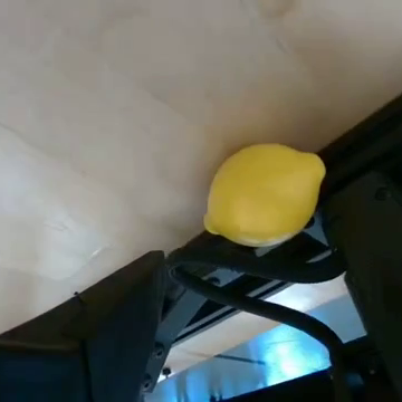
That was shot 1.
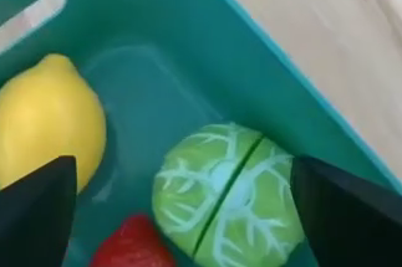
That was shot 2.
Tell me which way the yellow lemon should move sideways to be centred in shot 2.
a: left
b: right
b
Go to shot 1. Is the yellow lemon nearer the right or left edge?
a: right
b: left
a
